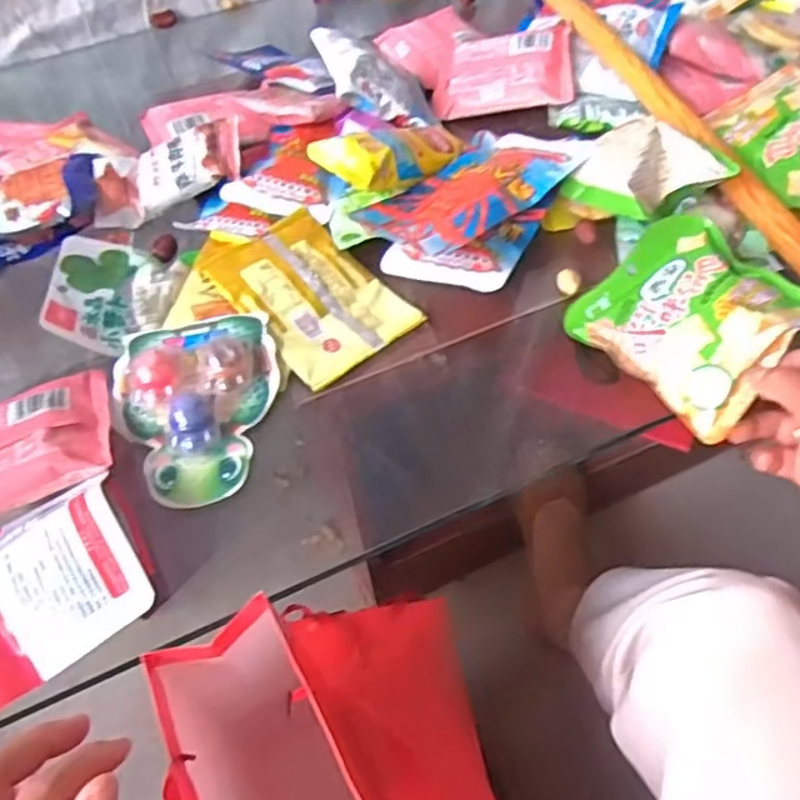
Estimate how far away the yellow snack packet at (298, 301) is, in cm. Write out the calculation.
Endpoints: (199, 264), (425, 320)
True size ≈ 17.8 cm
Size in pixels = √((425 - 199)² + (320 - 264)²) = 233 px
Focal length ≈ 720 px
Distance = focal length · true size / size in pixels = 720 · 17.8 / 233 = 55.0 cm
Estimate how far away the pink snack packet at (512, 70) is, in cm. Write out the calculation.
Endpoints: (433, 95), (574, 75)
True size ≈ 13.8 cm
Size in pixels = √((574 - 433)² + (95 - 75)²) = 142 px
Distance = focal length · true size / size in pixels = 720 · 13.8 / 142 = 70.0 cm
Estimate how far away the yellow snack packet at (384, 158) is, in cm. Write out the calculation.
Endpoints: (309, 160), (463, 146)
True size ≈ 12.7 cm
Size in pixels = √((463 - 309)² + (160 - 146)²) = 155 px
Distance = focal length · true size / size in pixels = 720 · 12.7 / 155 = 59.0 cm
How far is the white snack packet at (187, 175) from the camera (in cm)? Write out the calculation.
Endpoints: (137, 191), (239, 140)
True size ≈ 10.0 cm
Size in pixels = √((239 - 137)² + (191 - 140)²) = 114 px
Distance = focal length · true size / size in pixels = 720 · 10.0 / 114 = 63.2 cm
